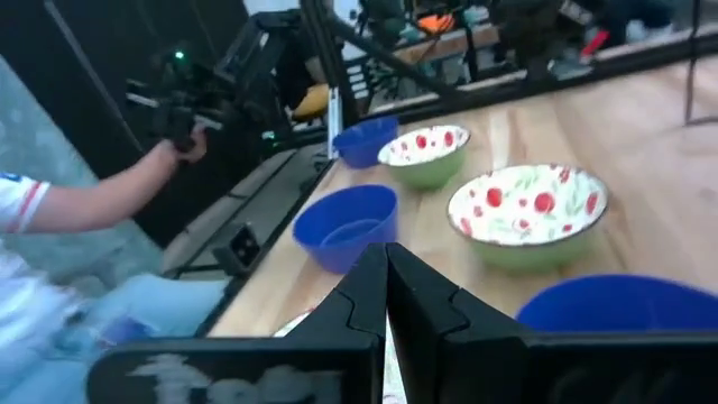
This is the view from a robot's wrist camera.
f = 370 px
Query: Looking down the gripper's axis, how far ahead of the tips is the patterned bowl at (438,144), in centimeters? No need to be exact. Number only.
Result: 41
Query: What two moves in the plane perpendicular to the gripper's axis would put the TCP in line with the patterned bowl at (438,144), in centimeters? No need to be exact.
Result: right by 10 and down by 5
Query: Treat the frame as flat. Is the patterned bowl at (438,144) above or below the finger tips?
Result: above
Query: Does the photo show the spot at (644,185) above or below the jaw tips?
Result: above
